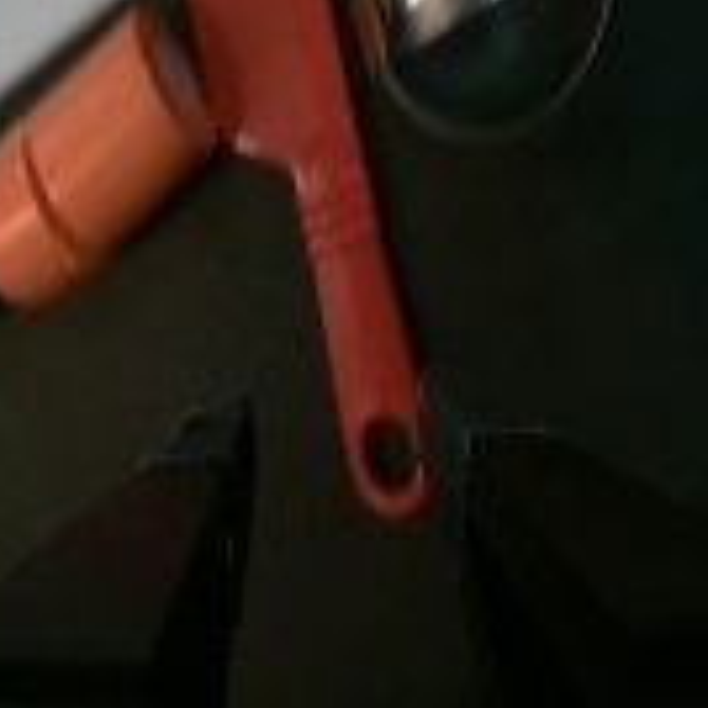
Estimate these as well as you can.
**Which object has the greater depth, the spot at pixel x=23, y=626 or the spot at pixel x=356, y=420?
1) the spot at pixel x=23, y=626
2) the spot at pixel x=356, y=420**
2

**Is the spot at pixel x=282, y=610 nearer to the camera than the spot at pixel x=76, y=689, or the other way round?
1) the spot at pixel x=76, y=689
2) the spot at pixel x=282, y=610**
1

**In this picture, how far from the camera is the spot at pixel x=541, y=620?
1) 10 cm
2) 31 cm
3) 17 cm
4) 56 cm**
1

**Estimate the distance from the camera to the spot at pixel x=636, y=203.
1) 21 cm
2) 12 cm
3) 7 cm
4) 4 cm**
1

